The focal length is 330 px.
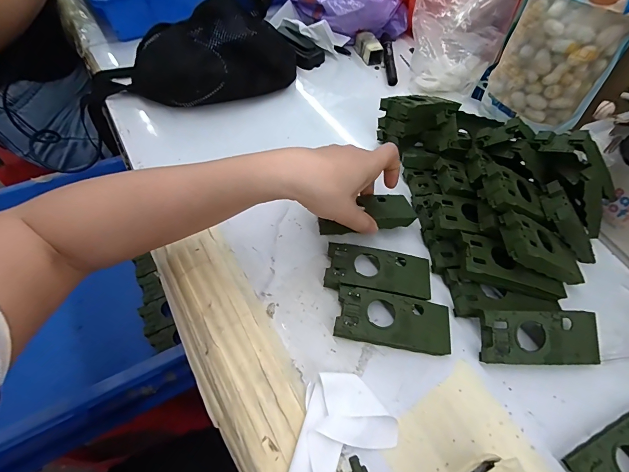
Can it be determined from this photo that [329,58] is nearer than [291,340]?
No

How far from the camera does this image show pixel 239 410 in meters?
0.263

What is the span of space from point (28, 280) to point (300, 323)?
0.212 meters

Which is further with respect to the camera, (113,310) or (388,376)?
(113,310)

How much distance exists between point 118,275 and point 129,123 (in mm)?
225

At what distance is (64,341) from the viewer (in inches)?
17.57

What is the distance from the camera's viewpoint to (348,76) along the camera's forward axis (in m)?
0.552

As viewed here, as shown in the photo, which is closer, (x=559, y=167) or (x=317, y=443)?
(x=317, y=443)

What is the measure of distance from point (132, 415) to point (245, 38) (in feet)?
1.890

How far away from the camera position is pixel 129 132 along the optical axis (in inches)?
17.58

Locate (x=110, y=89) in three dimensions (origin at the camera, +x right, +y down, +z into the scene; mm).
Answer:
(-299, -214, 478)

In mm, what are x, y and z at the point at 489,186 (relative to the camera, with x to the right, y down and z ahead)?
(170, -48, 316)

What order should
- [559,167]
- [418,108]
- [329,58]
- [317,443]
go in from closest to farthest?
1. [317,443]
2. [559,167]
3. [418,108]
4. [329,58]

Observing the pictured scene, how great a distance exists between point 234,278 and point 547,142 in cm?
34.0

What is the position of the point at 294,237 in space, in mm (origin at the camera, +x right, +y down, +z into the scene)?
(-22, 2, 362)

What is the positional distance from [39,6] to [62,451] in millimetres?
671

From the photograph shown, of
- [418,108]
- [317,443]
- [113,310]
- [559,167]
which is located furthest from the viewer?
[113,310]

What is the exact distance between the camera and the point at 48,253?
0.795 ft

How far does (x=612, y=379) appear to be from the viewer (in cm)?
28.6

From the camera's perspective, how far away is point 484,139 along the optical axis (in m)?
0.358

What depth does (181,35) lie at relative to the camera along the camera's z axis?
44.4 centimetres

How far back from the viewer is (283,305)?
12.53 inches

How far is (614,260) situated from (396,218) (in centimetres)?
25.2
